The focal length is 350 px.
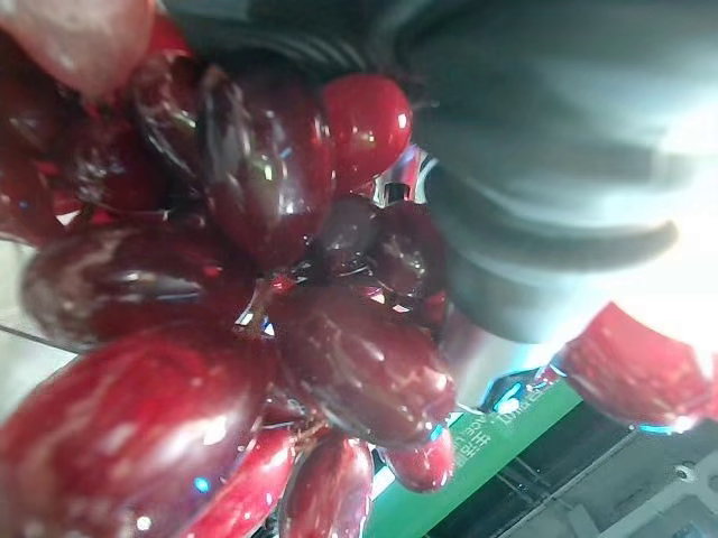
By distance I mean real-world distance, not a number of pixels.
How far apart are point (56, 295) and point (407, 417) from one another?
73 millimetres

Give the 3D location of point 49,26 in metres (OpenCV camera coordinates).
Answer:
(-0.060, -0.050, 0.066)

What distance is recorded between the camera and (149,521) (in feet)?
0.17

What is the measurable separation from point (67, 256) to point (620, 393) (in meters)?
0.12

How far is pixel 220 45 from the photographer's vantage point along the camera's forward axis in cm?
6.8

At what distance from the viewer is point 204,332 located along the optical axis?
70 millimetres

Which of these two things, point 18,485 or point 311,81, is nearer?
point 18,485

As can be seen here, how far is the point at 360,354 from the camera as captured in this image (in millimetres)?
68

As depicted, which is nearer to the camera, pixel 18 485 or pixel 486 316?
pixel 18 485

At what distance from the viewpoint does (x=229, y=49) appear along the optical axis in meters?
0.07

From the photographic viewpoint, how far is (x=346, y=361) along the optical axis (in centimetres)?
6.8

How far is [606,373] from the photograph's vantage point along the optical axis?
82mm

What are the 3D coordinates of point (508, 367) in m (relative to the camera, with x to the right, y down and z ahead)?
(0.029, 0.016, 0.071)

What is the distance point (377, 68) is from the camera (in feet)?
0.22

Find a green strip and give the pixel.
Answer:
(506, 448)

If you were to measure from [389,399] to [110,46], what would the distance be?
0.09 meters

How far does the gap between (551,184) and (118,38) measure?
8.9 cm
